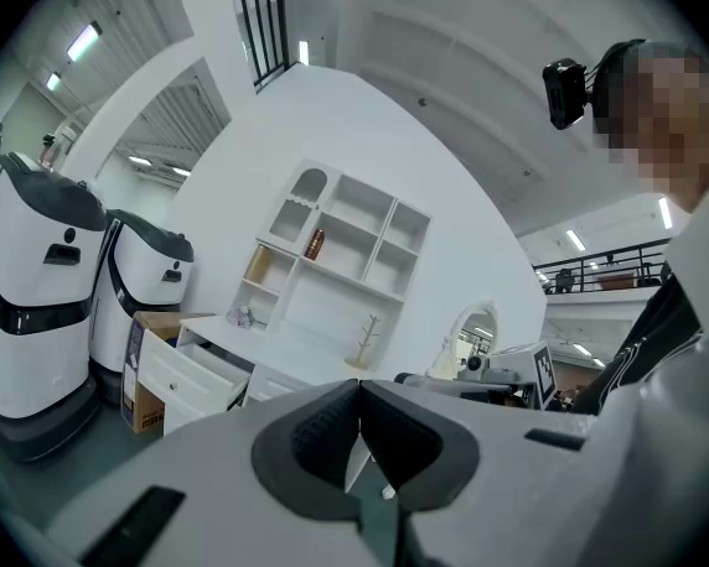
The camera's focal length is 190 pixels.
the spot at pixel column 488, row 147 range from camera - 2.59 meters
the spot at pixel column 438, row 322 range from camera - 1.42 meters
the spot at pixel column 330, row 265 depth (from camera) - 1.35 meters
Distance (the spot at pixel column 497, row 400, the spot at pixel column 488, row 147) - 4.31 meters
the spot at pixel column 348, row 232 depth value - 1.27 meters
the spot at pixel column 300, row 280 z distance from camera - 1.31 meters
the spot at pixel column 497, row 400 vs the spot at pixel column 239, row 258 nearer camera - the spot at pixel column 497, row 400
